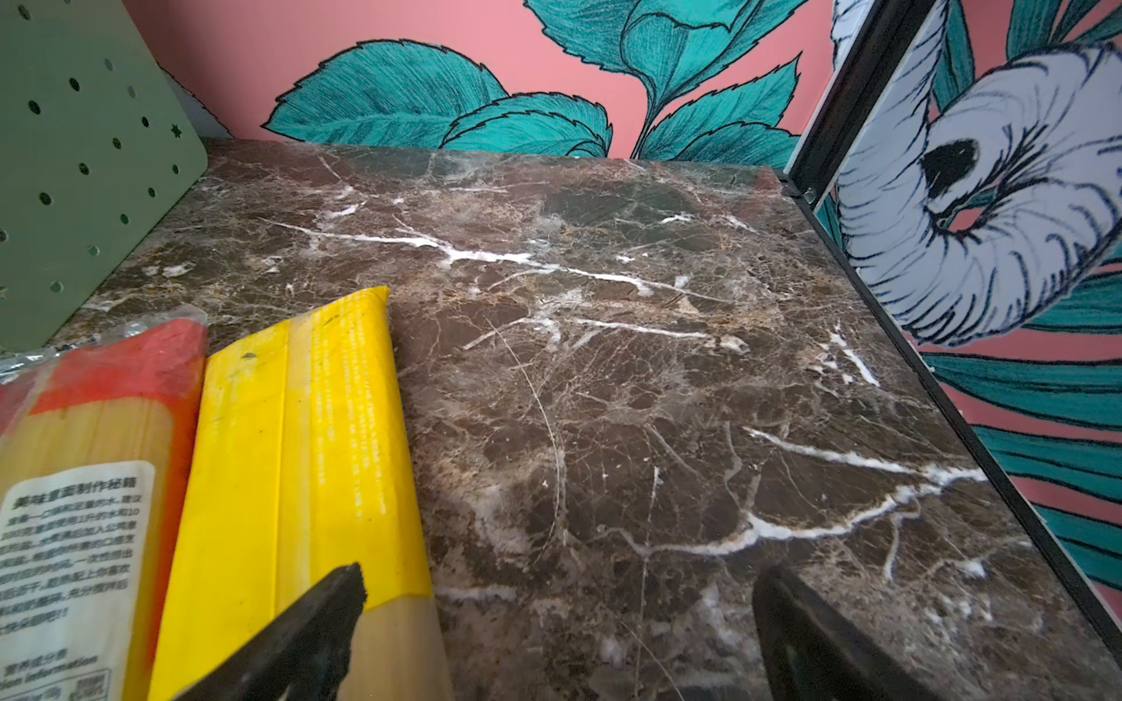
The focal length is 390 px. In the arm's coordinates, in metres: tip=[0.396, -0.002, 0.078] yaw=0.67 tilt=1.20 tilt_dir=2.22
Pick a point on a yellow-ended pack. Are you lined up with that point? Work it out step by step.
Yellow-ended pack: pixel (301, 495)
Spot straight below the gripper: (542, 638)
Gap right in the picture ≈ -0.087 m
Gap up in the picture ≈ 0.036 m
Picture right, in the arm's axes = (cos(yaw), sin(yaw)) = (cos(0.67), sin(0.67)) = (0.784, 0.621)
Picture up, in the arm's axes = (-sin(yaw), cos(yaw)) = (-0.621, 0.784)
Move = gap right × picture right + gap up × picture up = -0.087 × (0.784, 0.621) + 0.036 × (-0.621, 0.784) = (-0.091, -0.026) m
Target = tip + move = (0.396, -0.002) + (-0.091, -0.026) = (0.305, -0.028) m
Length of the move = √((-0.091)² + (-0.026)²) = 0.095 m
Lined up (within 0.02 m)? 0.095 ≥ 0.02, so no
